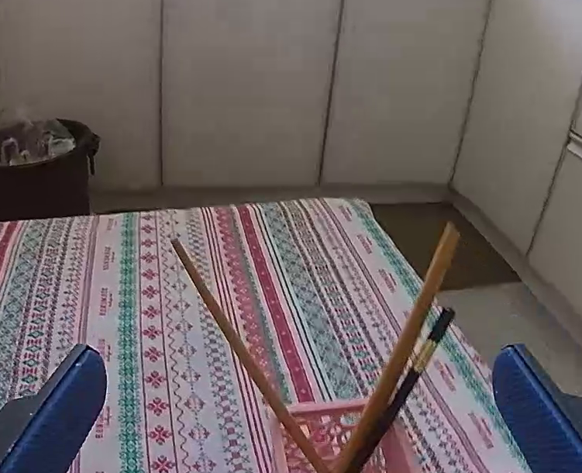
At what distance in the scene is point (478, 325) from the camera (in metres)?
0.964

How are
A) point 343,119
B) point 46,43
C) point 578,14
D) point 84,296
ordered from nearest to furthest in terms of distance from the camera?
point 84,296
point 578,14
point 46,43
point 343,119

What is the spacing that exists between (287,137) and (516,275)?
0.679 meters

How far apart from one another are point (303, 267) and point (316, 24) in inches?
27.60

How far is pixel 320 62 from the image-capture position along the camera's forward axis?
3.517 ft

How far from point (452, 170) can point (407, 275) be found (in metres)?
0.877

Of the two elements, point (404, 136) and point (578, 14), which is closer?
point (578, 14)

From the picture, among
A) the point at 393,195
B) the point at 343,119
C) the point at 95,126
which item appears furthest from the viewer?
the point at 393,195

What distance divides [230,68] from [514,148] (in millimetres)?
701

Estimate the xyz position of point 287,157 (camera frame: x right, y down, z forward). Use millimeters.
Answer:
(-8, -199, 1198)

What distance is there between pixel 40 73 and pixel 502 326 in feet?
3.866

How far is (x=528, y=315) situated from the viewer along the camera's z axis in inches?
39.33

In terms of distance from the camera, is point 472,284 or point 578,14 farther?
point 472,284

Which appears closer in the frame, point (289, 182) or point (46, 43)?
point (46, 43)

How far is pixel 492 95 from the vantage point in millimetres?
1116

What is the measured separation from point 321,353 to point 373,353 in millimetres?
52

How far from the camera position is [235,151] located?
1154 millimetres

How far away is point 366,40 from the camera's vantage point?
1064 mm

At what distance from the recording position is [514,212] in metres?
1.078

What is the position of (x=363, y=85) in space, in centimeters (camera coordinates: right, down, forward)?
(17.9, -37.1, 112.7)

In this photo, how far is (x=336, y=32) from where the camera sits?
103.9 centimetres

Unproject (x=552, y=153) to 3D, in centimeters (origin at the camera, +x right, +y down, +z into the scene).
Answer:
(57.4, -17.9, 92.4)

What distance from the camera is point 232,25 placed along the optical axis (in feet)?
3.223
